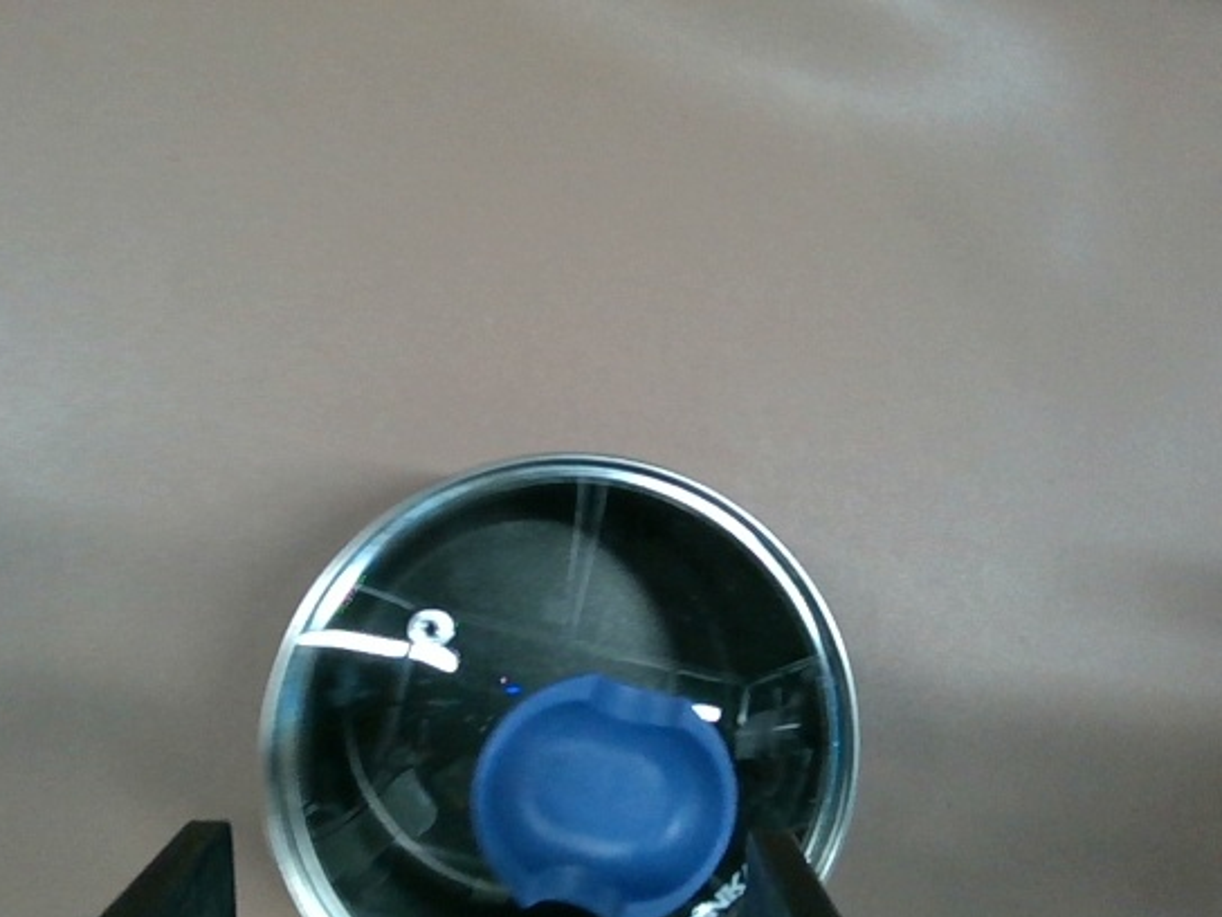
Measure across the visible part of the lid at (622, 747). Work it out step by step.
Physical size ≈ 17.0 cm
Edges: (268, 777), (854, 728)
Size in pixels = √((854 - 268)² + (777 - 728)²) = 588 px
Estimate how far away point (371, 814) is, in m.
0.282
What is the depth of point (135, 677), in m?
0.316
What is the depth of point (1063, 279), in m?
0.362
